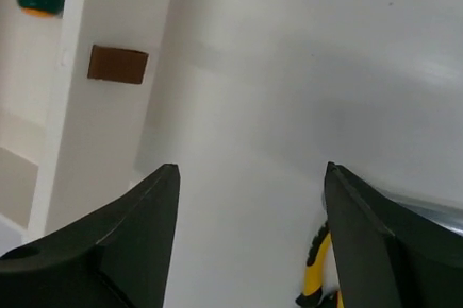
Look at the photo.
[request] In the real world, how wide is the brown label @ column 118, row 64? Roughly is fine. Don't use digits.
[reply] two centimetres
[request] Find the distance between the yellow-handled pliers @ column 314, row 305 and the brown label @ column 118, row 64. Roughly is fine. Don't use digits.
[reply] twenty-three centimetres
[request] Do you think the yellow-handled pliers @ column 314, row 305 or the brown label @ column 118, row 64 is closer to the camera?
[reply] the brown label
